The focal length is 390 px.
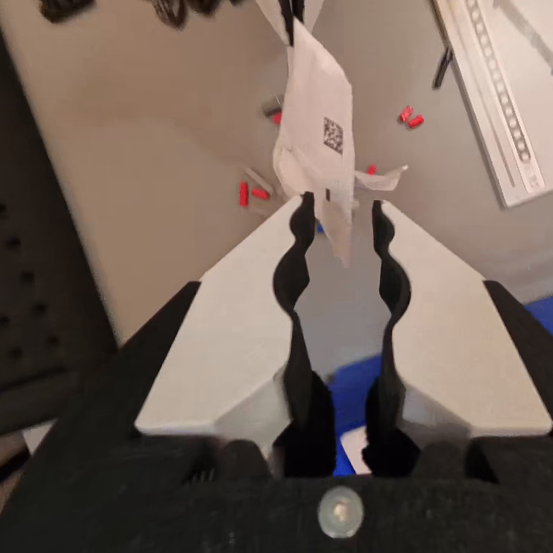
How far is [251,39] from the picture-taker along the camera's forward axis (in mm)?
246

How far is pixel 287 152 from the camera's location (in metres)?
0.167

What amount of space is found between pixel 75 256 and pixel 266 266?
215 mm

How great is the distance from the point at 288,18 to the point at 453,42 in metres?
0.145

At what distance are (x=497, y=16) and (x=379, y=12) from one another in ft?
0.252

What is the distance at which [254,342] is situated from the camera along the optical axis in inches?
3.21

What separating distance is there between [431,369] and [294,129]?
0.114 m

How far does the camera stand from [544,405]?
6.1 cm

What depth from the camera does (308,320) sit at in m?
0.270

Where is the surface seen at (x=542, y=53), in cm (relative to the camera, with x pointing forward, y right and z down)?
(21.5, 17.3, -14.6)

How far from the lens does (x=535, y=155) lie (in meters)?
0.226

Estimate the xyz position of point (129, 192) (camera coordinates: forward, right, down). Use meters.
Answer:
(0.274, -0.093, -0.057)

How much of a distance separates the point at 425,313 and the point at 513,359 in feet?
0.064

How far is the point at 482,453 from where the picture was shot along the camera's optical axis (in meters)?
0.059

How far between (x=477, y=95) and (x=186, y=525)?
0.269 m

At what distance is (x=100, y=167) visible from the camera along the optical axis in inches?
10.80

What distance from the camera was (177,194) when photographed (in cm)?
27.0

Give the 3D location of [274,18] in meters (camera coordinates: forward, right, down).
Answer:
(0.145, 0.000, -0.100)
